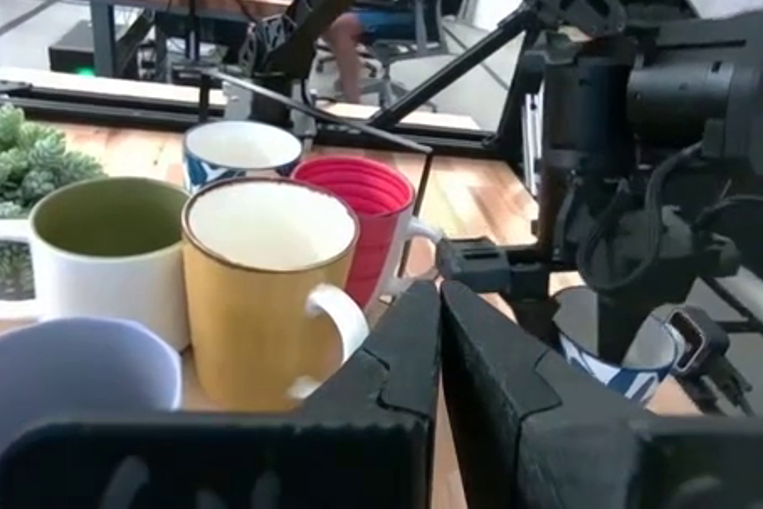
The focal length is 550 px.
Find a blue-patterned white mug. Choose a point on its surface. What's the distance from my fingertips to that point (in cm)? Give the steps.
Where the fingertips would meet: pixel (443, 306), depth ~ 11.0 cm
Blue-patterned white mug: pixel (234, 148), depth ~ 39.6 cm
Ahead = object depth - fingertip depth = 39.6 - 11.0 = 28.6 cm
Right of the fingertips ~ -12.6 cm
Down from the fingertips ~ -6.5 cm
Total distance = sqrt(ahead**2 + right**2 + down**2) = sqrt(28.6**2 + (-12.6)**2 + (-6.5)**2) = 31.9 cm
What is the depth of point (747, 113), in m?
0.237
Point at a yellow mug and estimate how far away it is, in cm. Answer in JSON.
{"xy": [273, 230], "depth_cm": 31.1}
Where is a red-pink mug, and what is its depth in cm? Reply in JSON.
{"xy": [377, 190], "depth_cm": 39.1}
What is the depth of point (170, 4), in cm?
162.3
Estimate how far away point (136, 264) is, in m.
0.292
